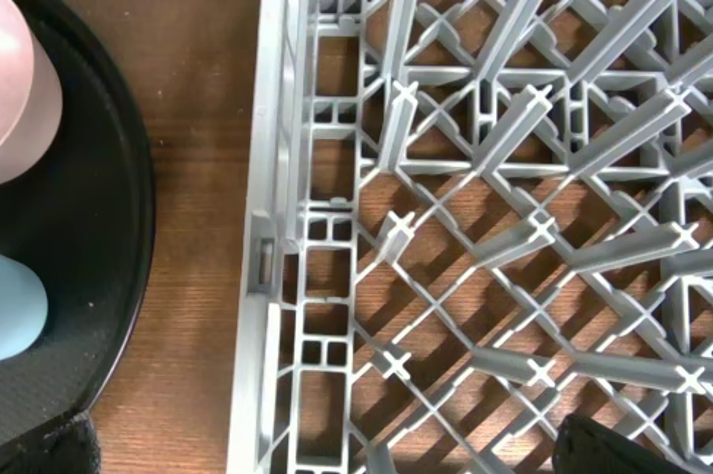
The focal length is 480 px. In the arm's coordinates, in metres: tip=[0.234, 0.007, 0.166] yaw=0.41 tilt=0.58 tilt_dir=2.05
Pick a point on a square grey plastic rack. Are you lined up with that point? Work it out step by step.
Square grey plastic rack: pixel (426, 350)
Spot straight below the gripper: (335, 371)
Gap right in the picture ≈ 0.052 m
Gap up in the picture ≈ 0.011 m
Picture right, in the arm's axes = (cos(yaw), sin(yaw)) = (cos(0.41), sin(0.41)) = (0.917, 0.399)
Picture up, in the arm's axes = (-sin(yaw), cos(yaw)) = (-0.399, 0.917)
Move = gap right * picture right + gap up * picture up = 0.052 * (0.917, 0.399) + 0.011 * (-0.399, 0.917) = (0.043, 0.031) m
Goal = tip + move = (0.234, 0.007) + (0.043, 0.031) = (0.277, 0.038) m
Length of the move = sqrt(0.043^2 + 0.031^2) = 0.053 m
Lined up (within 0.02 m)? 0.053 >= 0.02, so no
